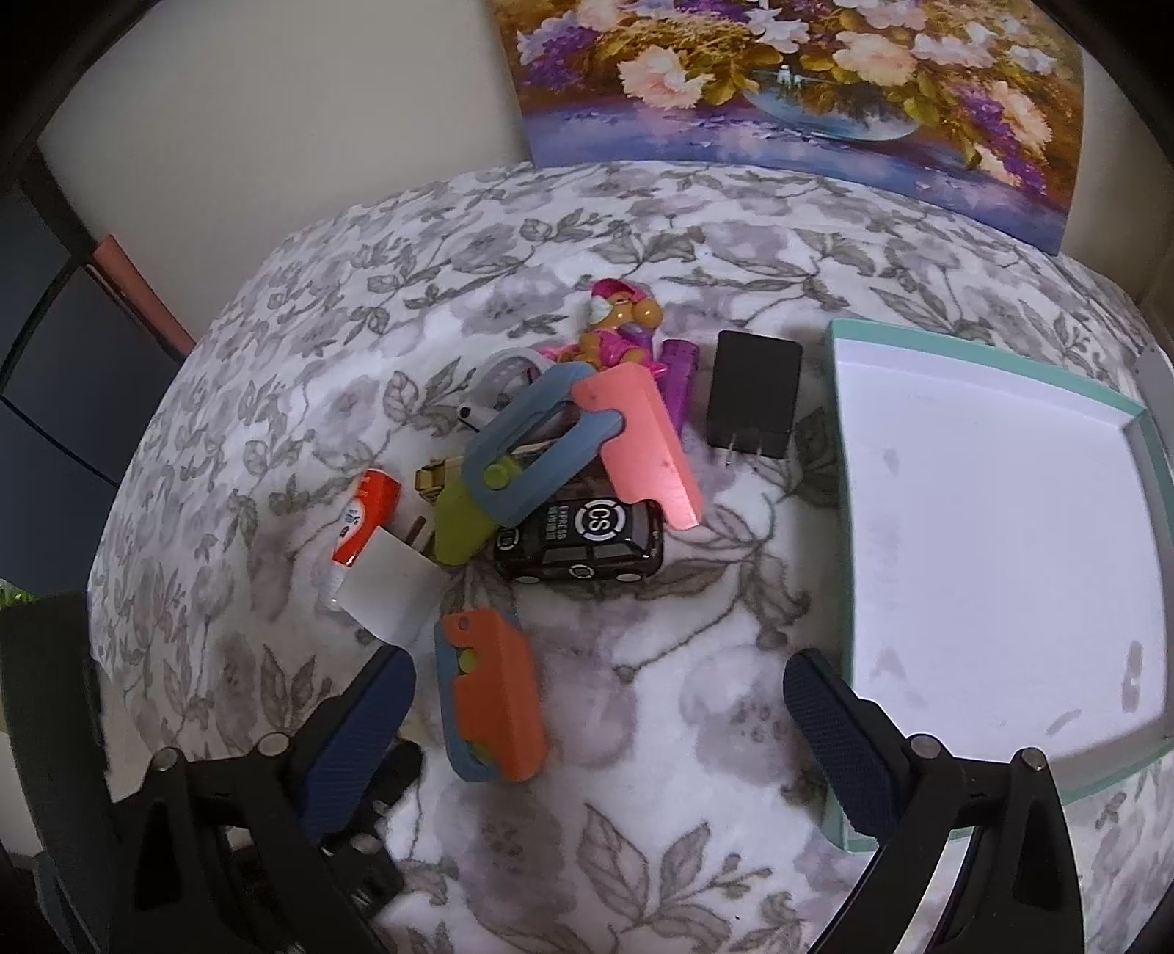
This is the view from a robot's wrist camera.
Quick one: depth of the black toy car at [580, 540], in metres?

0.171 metres

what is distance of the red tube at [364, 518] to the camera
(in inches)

8.2 inches

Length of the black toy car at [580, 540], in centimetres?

7.2 centimetres

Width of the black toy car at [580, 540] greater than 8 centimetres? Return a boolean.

False

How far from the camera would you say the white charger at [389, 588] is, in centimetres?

18.0 centimetres

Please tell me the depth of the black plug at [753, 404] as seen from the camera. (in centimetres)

18.2 centimetres

